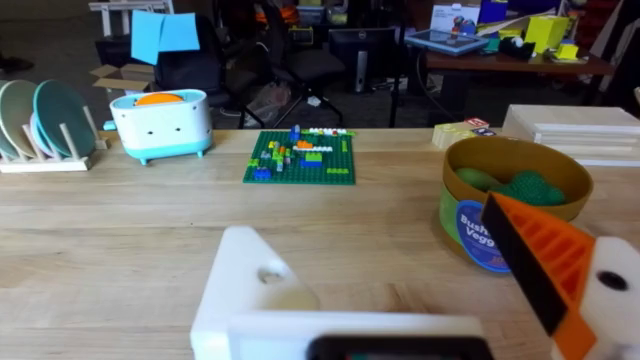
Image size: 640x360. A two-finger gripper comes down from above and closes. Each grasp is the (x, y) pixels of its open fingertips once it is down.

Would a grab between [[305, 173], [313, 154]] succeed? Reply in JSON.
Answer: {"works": true}

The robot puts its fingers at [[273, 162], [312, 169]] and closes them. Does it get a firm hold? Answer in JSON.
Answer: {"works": false, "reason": "slips"}

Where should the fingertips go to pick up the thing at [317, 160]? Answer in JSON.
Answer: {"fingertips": [[291, 159], [330, 166]]}

